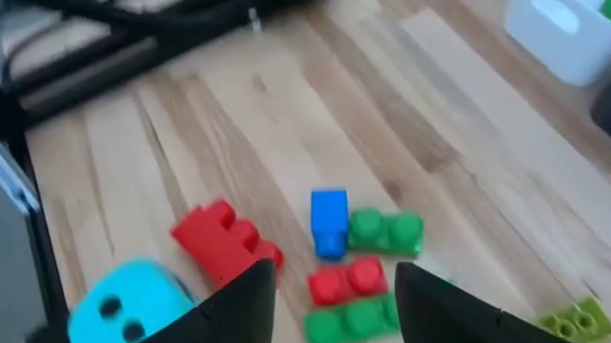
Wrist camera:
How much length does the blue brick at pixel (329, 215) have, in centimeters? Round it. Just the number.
6

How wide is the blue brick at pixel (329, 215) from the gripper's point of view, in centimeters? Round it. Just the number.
3

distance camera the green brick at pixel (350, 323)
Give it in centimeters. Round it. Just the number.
29

